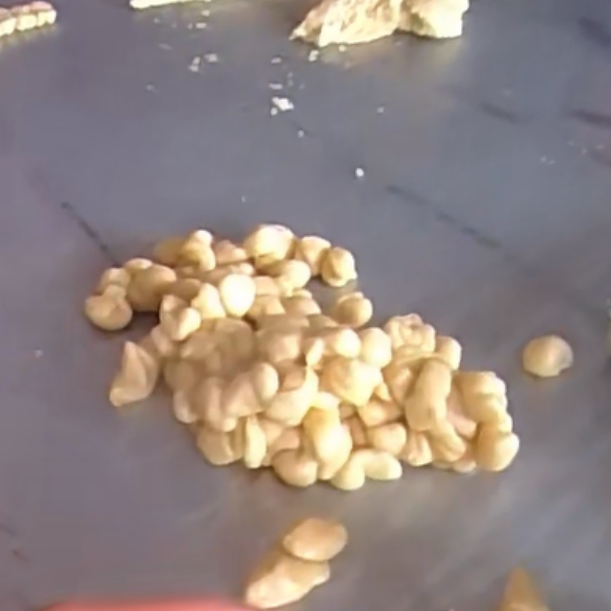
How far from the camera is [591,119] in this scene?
604 mm

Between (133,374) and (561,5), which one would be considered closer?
(133,374)

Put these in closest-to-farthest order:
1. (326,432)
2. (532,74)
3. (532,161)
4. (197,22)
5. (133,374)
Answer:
(326,432) → (133,374) → (532,161) → (532,74) → (197,22)

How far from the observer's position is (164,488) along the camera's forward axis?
0.37 meters

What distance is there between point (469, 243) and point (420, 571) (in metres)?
0.23

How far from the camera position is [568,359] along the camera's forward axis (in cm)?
41.7

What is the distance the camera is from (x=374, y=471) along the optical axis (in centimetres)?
37.0

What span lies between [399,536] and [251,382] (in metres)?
0.09

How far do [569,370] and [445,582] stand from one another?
0.441 ft

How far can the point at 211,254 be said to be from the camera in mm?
466

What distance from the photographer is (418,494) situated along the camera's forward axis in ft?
1.22

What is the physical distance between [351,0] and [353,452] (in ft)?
1.68

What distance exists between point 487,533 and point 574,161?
30.5 centimetres

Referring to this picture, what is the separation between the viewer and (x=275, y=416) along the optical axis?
35.8 cm

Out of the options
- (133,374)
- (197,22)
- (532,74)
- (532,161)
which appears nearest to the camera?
(133,374)

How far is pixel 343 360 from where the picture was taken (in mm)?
360

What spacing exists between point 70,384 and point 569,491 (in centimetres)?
23.8

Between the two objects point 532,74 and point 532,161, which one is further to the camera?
point 532,74

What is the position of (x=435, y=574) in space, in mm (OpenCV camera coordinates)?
(50, 103, 336)

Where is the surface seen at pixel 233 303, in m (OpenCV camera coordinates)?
(-0.034, -0.001, 0.404)

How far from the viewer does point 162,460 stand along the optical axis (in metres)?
0.38

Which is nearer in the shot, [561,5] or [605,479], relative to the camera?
[605,479]

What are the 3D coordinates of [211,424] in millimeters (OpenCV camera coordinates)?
(-40, 51, 370)
